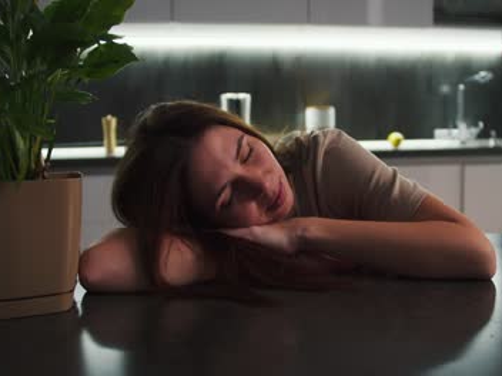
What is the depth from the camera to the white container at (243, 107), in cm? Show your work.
Opposite edges: (219, 105), (251, 105)
Real span across the line of sight ≈ 15.4 cm
Span in pixels = 251 - 219 = 32 px
Focal length ≈ 530 px
Distance = focal length * real span / span in pixels = 530 * 15.4 / 32 = 255.1 cm
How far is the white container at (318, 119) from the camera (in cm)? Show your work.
Opposite edges: (303, 118), (336, 118)
Real span across the line of sight ≈ 16.6 cm
Span in pixels = 336 - 303 = 33 px
Distance = focal length * real span / span in pixels = 530 * 16.6 / 33 = 266.6 cm
